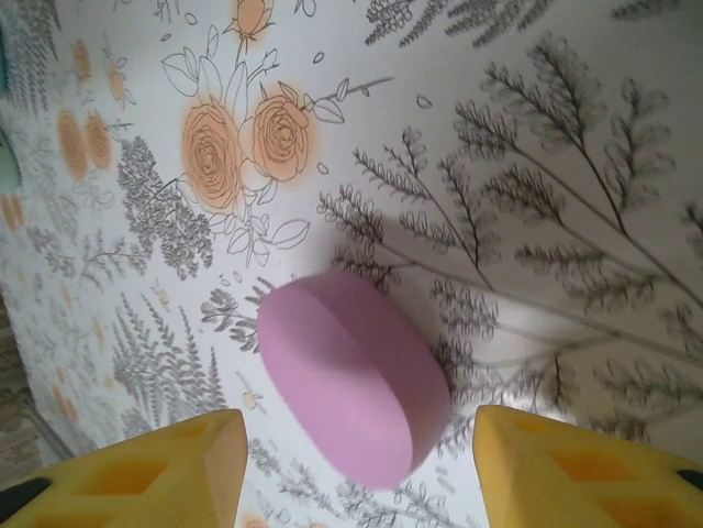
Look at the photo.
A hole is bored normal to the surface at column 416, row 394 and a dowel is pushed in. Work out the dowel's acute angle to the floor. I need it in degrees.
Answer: 5°
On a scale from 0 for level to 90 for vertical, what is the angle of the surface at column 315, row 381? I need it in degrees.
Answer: 3°
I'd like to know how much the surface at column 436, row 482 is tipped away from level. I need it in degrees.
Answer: 0°
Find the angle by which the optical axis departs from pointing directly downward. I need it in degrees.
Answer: 44°
